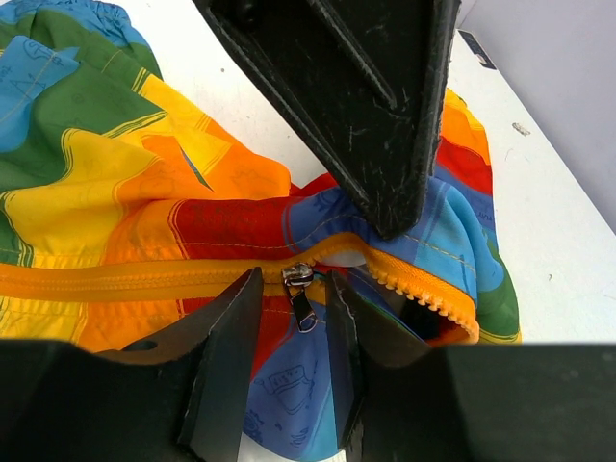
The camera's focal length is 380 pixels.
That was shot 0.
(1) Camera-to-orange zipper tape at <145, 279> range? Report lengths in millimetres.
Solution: Around 162 millimetres.
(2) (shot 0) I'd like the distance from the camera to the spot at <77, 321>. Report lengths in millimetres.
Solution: Around 177 millimetres.
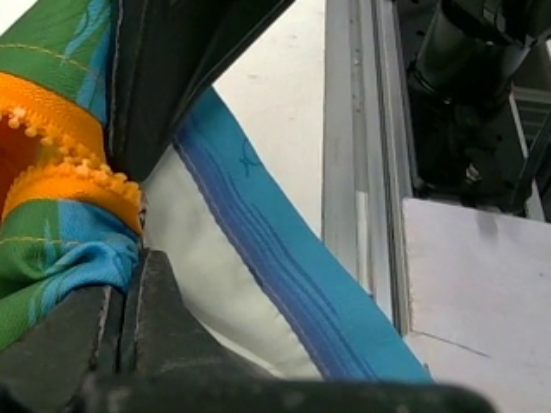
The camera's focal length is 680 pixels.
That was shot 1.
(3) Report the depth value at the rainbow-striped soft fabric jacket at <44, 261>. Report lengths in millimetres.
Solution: Around 121 millimetres.
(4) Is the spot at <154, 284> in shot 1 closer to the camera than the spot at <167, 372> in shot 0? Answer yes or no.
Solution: No.
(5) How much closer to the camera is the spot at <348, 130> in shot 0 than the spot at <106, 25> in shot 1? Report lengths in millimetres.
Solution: 31 millimetres.
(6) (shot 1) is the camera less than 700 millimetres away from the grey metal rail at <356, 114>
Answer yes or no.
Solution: Yes.
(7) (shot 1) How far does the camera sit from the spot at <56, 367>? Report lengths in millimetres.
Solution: Around 81 millimetres.
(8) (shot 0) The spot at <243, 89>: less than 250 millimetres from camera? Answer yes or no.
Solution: No.
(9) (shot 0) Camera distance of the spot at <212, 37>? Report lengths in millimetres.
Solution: Around 425 millimetres.
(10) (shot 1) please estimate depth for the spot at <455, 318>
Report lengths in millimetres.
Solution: Around 382 millimetres.
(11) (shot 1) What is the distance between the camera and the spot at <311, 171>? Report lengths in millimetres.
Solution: Around 431 millimetres.
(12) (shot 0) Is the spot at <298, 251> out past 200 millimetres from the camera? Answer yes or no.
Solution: No.
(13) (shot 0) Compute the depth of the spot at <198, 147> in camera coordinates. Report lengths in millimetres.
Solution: Around 271 millimetres.
